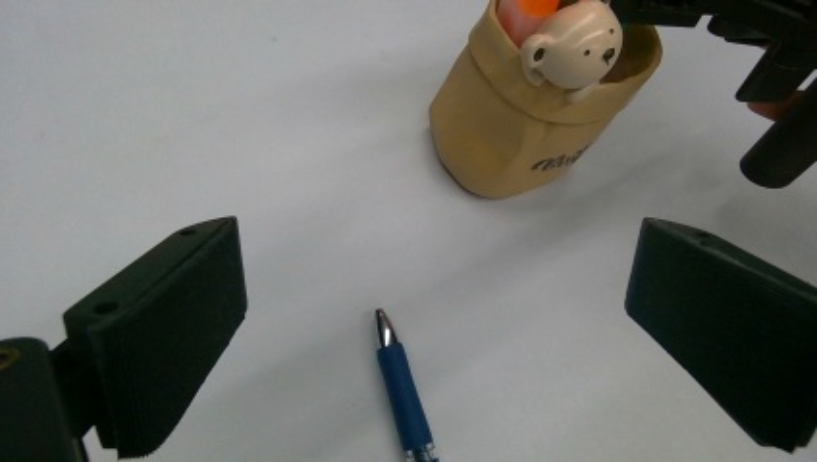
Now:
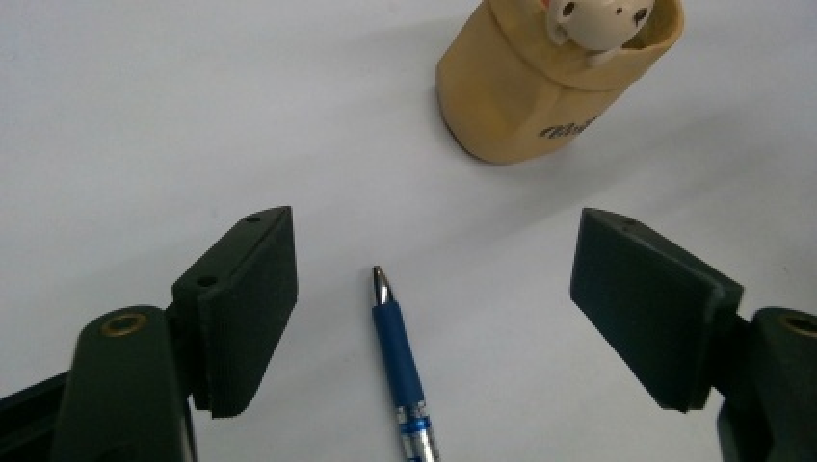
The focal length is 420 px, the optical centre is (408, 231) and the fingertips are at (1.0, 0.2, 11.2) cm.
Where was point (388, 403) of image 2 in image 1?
[397, 447]
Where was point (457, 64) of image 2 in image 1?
[447, 107]
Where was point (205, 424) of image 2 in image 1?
out of view
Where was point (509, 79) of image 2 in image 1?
[496, 119]
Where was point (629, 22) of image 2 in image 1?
[599, 61]
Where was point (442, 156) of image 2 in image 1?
[439, 195]
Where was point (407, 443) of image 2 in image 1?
out of view
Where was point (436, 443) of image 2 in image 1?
out of view
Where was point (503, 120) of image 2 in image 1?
[495, 157]
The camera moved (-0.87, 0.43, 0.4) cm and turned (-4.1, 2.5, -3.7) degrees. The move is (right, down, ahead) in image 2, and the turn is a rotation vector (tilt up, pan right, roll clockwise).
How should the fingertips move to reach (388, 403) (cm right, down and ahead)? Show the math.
Match in image 1: (397, 447)
Lens distortion: small
Without the rotation = (397, 447) rotated by (4.1, -2.5, 3.7) degrees = (367, 409)
Shift in x = 367 - 388 = -21 px
Pixels from centre = 367 - 408 = -41 px
Depth = (focal length * move right - pixels from centre * move ahead) / shift = (420 * (-0.87) - (-41) * 0.4) / (-21) = (-365.4 - (-16.4)) / (-21) = -349 / (-21) = 16.6 cm
Right of the camera = (x - centre x) * depth / focal length = (388 - 408) * 16.6 / 420 = -0.8 cm
Down from the camera = (y - centre y) * depth / focal length = (403 - 231) * 16.6 / 420 = 6.8 cm
From the fingertips = (right, down, depth) - fingertips = (-0.8, 6.8, 16.6) - (1.0, 0.2, 11.2) = (-1.8, 6.6, 5.4) cm
Between the fingers? no
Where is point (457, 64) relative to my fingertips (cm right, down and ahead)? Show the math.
Match in image 1: (447, 107)
Lens distortion: small
Without the rotation = (447, 107) rotated by (4.1, -2.5, 3.7) degrees = (438, 76)
Shift in x = 438 - 457 = -19 px
Pixels from centre = 438 - 408 = 30 px
Depth = (focal length * move right - pixels from centre * move ahead) / shift = (420 * (-0.87) - 30 * 0.4) / (-19) = (-365.4 - 12) / (-19) = -377.4 / (-19) = 19.9 cm
Right of the camera = (x - centre x) * depth / focal length = (457 - 408) * 19.9 / 420 = 2.3 cm
Down from the camera = (y - centre y) * depth / focal length = (64 - 231) * 19.9 / 420 = -7.9 cm
From the fingertips = (right, down, depth) - fingertips = (2.3, -7.9, 19.9) - (1.0, 0.2, 11.2) = (1.3, -8.1, 8.7) cm
Between the fingers? no
